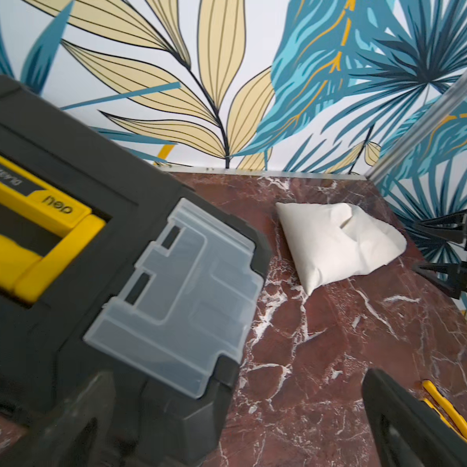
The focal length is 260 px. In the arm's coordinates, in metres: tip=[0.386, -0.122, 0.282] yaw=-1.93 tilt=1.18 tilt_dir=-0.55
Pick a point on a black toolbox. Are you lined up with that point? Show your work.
Black toolbox: at (13, 352)
Spot straight below the gripper: (178, 410)
Error right in the picture ~ -0.094 m
Error up in the picture ~ 0.022 m
Picture right, in the arm's axes = (cos(yaw), sin(yaw)) = (cos(-1.93), sin(-1.93)) = (-0.352, -0.936)
Picture up, in the arm's axes = (-sin(yaw), cos(yaw)) = (0.936, -0.352)
Move = error right * picture right + error up * picture up = -0.094 * (-0.352, -0.936) + 0.022 * (0.936, -0.352) = (0.054, 0.080) m
Target = tip + move = (0.386, -0.122) + (0.054, 0.080) = (0.440, -0.042) m
Distance to move = sqrt(0.054**2 + 0.080**2) = 0.097 m
Lined up (within 0.02 m)? 0.097 >= 0.02, so no
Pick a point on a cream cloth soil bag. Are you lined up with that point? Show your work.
Cream cloth soil bag: at (343, 244)
Spot straight below the gripper: (178, 410)
Error right in the picture ~ 0.276 m
Error up in the picture ~ 0.249 m
Picture right, in the arm's axes = (cos(yaw), sin(yaw)) = (cos(-1.93), sin(-1.93)) = (-0.352, -0.936)
Picture up, in the arm's axes = (-sin(yaw), cos(yaw)) = (0.936, -0.352)
Move = error right * picture right + error up * picture up = 0.276 * (-0.352, -0.936) + 0.249 * (0.936, -0.352) = (0.136, -0.346) m
Target = tip + move = (0.386, -0.122) + (0.136, -0.346) = (0.522, -0.468) m
Distance to move = sqrt(0.136**2 + (-0.346)**2) = 0.372 m
Lined up (within 0.02 m)? 0.372 >= 0.02, so no
